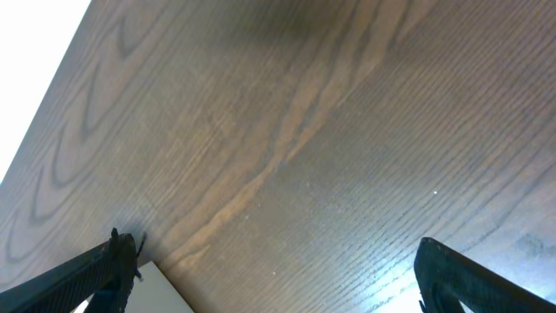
* **pixel (477, 223) distance from viewpoint:** 23.3cm
* **distant one of pixel (293, 212), pixel (367, 15):** Pixel (293, 212)
* **camera-to-pixel (206, 217) distance:** 33.5cm
* **pixel (293, 212) ↔ pixel (477, 223) distance:** 16.2cm
* **pixel (383, 87) → pixel (419, 86) length:** 2.9cm
* **depth gap pixel (383, 87) vs pixel (37, 287):** 19.3cm
* **pixel (419, 86) distance from viewpoint:** 24.2cm
* **3D distance between pixel (37, 287) and pixel (367, 15):** 28.1cm
